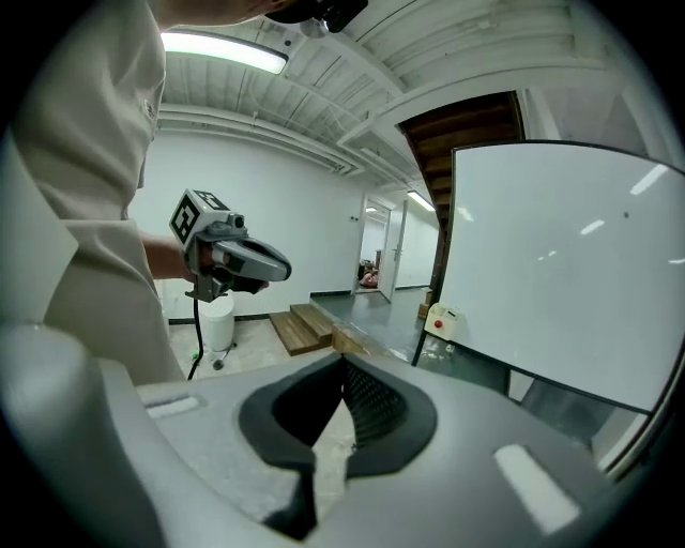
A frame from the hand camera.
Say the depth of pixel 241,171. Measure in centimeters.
Approximately 176.9 centimeters

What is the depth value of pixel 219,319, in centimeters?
Approximately 133.5 centimeters

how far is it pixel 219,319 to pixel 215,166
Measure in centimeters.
Approximately 190.8 centimeters

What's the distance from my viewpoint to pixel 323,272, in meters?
Approximately 2.822 meters

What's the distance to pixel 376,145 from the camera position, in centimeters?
Approximately 202.2 centimeters

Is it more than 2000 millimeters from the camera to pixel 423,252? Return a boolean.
True

